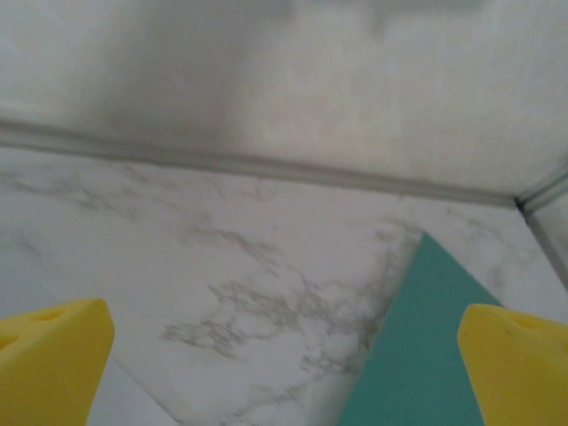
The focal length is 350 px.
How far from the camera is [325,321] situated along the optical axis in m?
0.323

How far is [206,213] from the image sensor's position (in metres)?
0.339

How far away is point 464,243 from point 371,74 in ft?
0.908

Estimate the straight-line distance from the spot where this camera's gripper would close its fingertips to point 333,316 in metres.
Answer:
0.248

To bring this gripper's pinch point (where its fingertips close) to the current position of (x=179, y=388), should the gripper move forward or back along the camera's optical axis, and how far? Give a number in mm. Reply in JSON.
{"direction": "forward", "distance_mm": 153}

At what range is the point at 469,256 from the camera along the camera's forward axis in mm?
457

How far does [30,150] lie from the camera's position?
0.305 metres

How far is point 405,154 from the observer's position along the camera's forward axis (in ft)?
1.448

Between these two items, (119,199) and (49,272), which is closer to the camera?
(49,272)

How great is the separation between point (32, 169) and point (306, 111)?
25.5 cm

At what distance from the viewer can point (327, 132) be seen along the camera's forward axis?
38.6 centimetres

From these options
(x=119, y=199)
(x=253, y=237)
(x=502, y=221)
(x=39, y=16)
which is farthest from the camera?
(x=502, y=221)

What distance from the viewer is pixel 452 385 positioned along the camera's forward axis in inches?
13.01

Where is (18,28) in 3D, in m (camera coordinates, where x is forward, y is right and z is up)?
(0.248, -0.190, 0.131)

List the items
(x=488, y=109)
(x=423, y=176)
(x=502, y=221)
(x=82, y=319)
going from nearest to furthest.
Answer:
(x=82, y=319) < (x=488, y=109) < (x=423, y=176) < (x=502, y=221)

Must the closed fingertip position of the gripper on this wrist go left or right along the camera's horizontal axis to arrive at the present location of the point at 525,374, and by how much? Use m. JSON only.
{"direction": "right", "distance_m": 0.048}

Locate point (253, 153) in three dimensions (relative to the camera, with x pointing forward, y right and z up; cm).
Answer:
(39.9, -3.4, 6.7)

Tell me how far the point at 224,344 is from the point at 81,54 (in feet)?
0.838

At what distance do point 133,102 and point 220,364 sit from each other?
0.240 meters

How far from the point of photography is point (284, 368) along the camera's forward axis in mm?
284

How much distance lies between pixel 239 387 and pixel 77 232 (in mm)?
179

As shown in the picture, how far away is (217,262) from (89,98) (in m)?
0.185

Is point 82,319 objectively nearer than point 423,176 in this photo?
Yes

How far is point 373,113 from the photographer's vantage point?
369mm

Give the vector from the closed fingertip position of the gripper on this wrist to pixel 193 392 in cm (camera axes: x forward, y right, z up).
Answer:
(15.5, -6.6, -10.2)

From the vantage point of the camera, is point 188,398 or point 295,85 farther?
point 295,85

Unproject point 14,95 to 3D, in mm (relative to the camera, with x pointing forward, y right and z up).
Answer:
(294, -229, 99)
